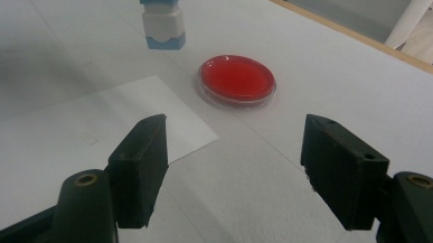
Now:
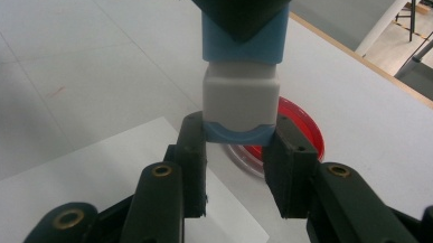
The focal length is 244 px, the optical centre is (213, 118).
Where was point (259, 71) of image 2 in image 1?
[165, 7]
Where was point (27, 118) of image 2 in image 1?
[70, 77]
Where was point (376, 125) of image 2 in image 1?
[342, 78]
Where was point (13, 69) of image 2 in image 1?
[63, 54]
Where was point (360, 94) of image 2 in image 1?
[335, 57]
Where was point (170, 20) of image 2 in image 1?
hidden
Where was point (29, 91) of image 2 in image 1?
[72, 64]
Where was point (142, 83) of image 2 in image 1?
[144, 57]
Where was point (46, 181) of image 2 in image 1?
[80, 106]
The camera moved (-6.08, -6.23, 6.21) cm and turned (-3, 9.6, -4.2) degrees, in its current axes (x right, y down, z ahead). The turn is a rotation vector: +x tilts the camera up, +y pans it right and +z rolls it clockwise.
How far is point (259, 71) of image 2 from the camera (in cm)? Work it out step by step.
Match in image 1: (165, 7)
Lens distortion: small
Without the rotation = (165, 7) rotated by (3, -9.6, 4.2) degrees = (128, -20)
Parallax in x = 128 − 259 = -131 px
Pixels from centre = 128 − 213 = -85 px
Depth = (focal length × move right − pixels from centre × move ahead) / parallax = (244 × (-6.08) − (-85) × 6.21) / (-131) = (-1483.52 − (-527.85)) / (-131) = -955.67 / (-131) = 7.3 cm
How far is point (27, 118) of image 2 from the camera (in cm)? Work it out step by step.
Match in image 1: (70, 77)
Lens distortion: small
Without the rotation = (70, 77) rotated by (3, -9.6, 4.2) degrees = (11, 44)
Parallax in y = 44 − 118 = -74 px
Pixels from centre = 44 − 118 = -74 px
Depth = (focal length × move down − pixels from centre × move ahead) / parallax = (244 × (-6.23) − (-74) × 6.21) / (-74) = (-1520.12 − (-459.54)) / (-74) = -1060.58 / (-74) = 14.3 cm
